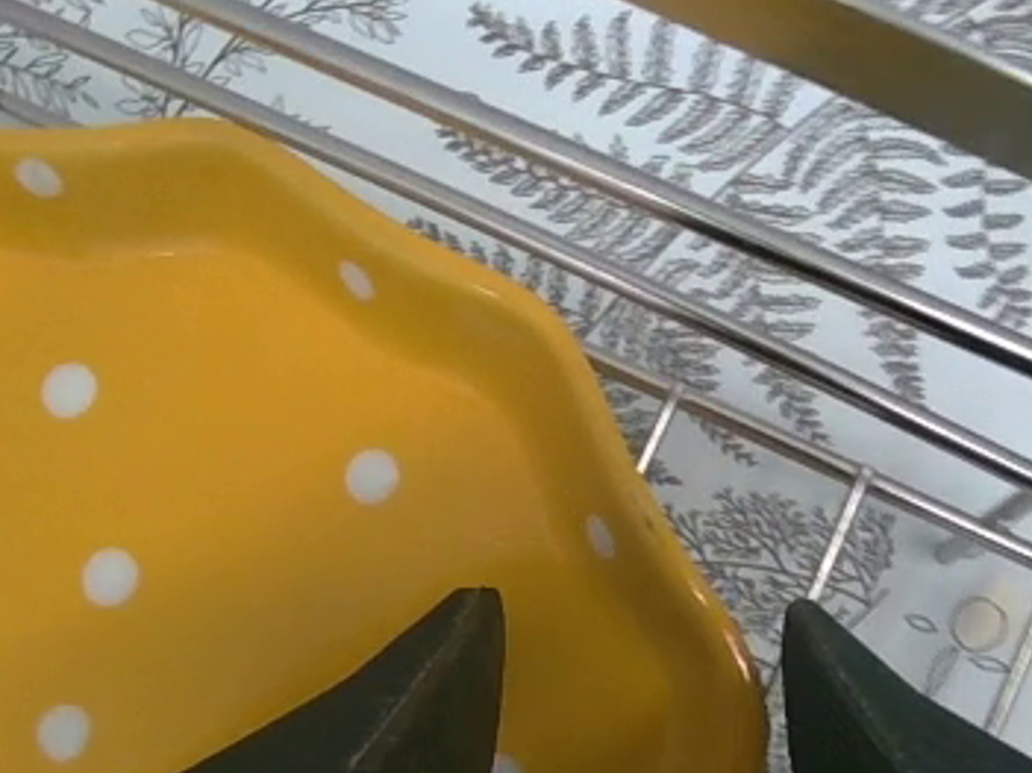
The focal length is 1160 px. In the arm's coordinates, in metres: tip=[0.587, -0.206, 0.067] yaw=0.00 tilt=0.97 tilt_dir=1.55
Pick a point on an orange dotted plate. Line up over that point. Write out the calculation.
Orange dotted plate: at (83, 504)
Going straight down, the gripper lands at: (633, 620)
Error right in the image ≈ -0.075 m
Error up in the image ≈ 0.015 m
Image right, in the arm's axes = (cos(yaw), sin(yaw)) = (cos(0.00), sin(0.00)) = (1.000, 0.000)
Image up, in the arm's axes = (-sin(yaw), cos(yaw)) = (0.000, 1.000)
Move = error right × image right + error up × image up = -0.075 × (1.000, 0.000) + 0.015 × (0.000, 1.000) = (-0.075, 0.015) m
Goal = tip + move = (0.587, -0.206) + (-0.075, 0.015) = (0.512, -0.191) m
Distance to move = √((-0.075)² + 0.015²) = 0.076 m
Lined up already (within 0.02 m)? 0.076 ≥ 0.02, so no
